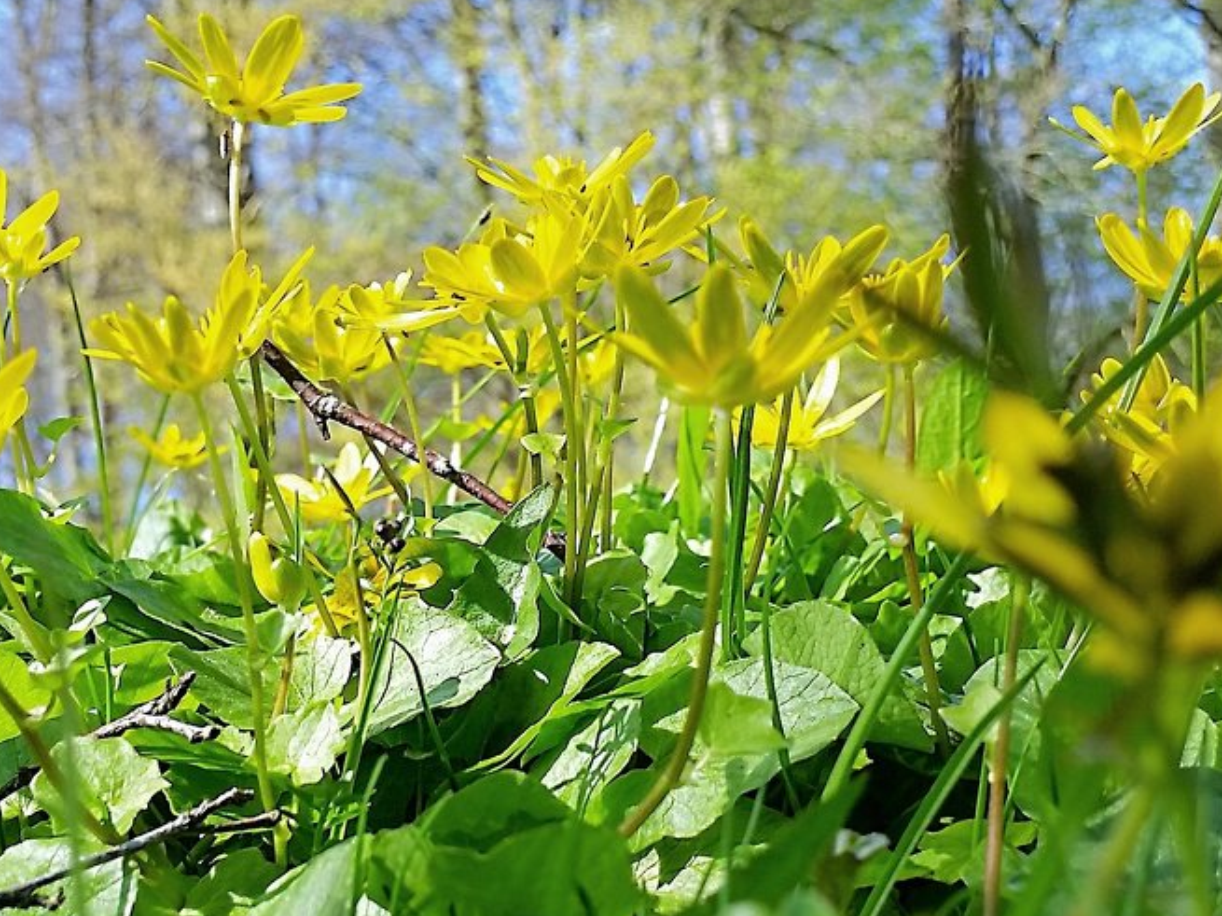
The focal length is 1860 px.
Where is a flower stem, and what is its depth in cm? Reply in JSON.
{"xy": [698, 672], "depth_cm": 19.8}
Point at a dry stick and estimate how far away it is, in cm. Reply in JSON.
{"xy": [388, 437], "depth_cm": 32.2}
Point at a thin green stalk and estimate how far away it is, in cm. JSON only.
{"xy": [247, 610], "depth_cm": 21.4}
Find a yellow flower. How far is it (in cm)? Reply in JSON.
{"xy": [1159, 532], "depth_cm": 11.6}
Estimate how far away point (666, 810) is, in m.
0.23
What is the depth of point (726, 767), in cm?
22.5
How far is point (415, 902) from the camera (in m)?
0.20
